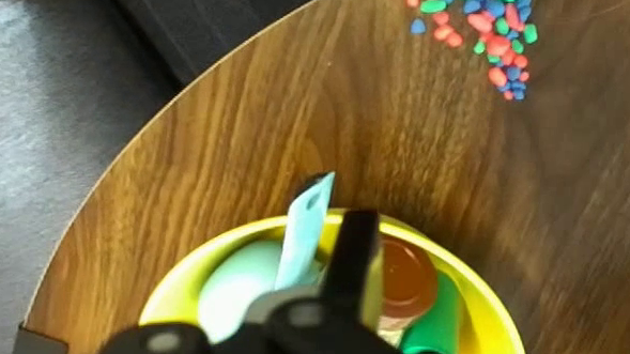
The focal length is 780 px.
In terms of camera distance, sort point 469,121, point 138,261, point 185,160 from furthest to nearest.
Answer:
point 138,261 > point 185,160 > point 469,121

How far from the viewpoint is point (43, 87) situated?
3.631 feet

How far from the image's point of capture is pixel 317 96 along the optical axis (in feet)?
1.201

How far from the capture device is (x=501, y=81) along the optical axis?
1.133ft

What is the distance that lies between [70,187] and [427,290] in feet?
2.891

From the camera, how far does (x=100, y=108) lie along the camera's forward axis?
1.146m

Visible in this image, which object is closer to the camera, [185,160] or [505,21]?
[505,21]

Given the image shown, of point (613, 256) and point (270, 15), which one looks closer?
point (613, 256)

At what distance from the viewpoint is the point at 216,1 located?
1.334m

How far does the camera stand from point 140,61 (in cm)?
125.4

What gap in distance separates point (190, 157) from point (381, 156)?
0.299 ft

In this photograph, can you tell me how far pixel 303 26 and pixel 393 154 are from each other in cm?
7.3

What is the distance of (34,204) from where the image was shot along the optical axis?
3.748 ft

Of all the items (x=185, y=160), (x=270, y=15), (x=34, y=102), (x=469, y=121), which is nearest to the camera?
(x=469, y=121)

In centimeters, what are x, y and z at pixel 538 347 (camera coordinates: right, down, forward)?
(11.8, 9.0, 40.5)

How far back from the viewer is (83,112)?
113.1 centimetres

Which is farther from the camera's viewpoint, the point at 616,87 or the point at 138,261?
the point at 138,261

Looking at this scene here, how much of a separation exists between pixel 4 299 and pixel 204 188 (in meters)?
0.906

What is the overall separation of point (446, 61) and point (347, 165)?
7.0 cm

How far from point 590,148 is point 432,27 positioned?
9.4 centimetres

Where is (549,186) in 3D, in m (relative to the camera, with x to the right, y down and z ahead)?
(0.112, 0.005, 0.366)

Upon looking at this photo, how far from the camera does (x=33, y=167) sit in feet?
3.688

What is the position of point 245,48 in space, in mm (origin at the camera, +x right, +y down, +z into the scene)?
(-30, -58, 362)
